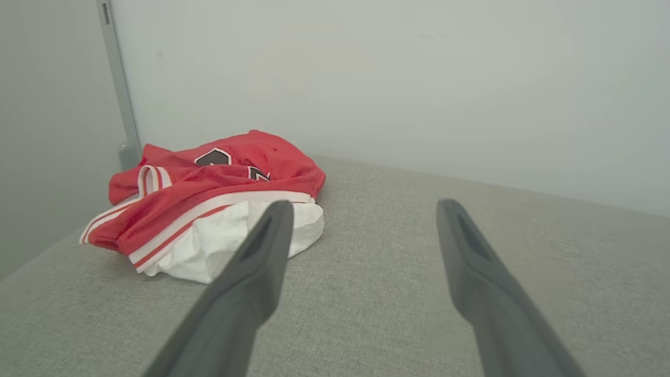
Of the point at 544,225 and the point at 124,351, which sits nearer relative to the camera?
the point at 124,351

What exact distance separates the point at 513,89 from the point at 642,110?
201mm

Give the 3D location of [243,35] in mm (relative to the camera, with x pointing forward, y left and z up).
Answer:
(671, 165, 279)

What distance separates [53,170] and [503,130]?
0.805 meters

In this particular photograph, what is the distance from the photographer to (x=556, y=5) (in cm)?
48.3

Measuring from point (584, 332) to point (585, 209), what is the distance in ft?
0.713

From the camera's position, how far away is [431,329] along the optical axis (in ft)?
0.817

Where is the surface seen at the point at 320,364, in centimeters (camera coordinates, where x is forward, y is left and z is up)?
(23.0, 0.9, -11.1)

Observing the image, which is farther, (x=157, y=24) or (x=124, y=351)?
(x=157, y=24)

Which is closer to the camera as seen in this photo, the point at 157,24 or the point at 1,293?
the point at 1,293

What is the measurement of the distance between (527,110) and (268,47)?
46.4cm

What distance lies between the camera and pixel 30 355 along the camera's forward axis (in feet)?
0.814

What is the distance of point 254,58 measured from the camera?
0.685 m

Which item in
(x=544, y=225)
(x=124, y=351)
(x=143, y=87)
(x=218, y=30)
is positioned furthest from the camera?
(x=143, y=87)

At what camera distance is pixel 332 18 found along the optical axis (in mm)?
604

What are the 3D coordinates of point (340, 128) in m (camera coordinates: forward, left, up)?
(0.689, -0.010, 0.116)

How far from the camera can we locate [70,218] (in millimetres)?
755

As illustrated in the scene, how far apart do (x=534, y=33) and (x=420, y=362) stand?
50.9cm

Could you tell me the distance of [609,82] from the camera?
1.638ft

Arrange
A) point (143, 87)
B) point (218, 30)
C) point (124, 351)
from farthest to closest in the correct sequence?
point (143, 87) > point (218, 30) > point (124, 351)

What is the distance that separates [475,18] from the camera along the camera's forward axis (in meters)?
0.529

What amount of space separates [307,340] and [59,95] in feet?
2.274

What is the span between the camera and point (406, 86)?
2.007 feet
